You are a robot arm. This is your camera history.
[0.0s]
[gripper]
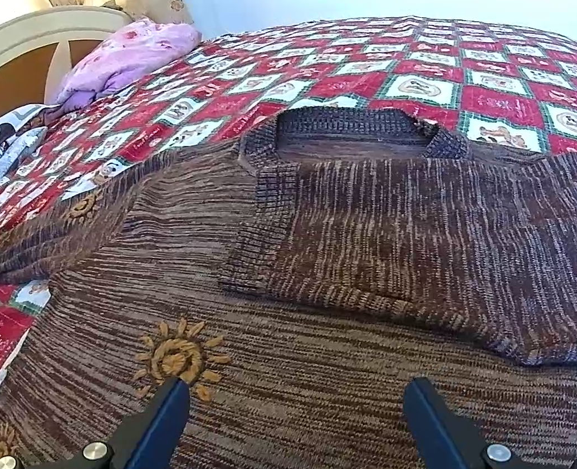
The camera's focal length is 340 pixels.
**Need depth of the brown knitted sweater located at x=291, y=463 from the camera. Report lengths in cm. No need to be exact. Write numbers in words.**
eleven centimetres

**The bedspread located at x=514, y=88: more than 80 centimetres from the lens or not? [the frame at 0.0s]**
no

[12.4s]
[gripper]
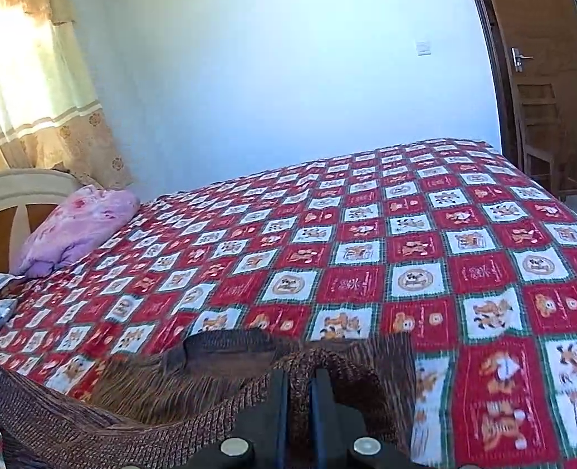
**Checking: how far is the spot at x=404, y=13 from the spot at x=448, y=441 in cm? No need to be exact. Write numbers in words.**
two hundred twenty-seven centimetres

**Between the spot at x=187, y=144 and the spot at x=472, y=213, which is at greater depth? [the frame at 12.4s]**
the spot at x=187, y=144

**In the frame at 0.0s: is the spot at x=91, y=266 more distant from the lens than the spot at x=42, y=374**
yes

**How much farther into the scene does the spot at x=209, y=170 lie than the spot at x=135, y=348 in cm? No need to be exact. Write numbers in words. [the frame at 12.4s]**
one hundred ninety-two centimetres

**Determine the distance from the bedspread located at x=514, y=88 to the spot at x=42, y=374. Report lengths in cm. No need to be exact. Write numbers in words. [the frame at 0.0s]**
fifty-seven centimetres

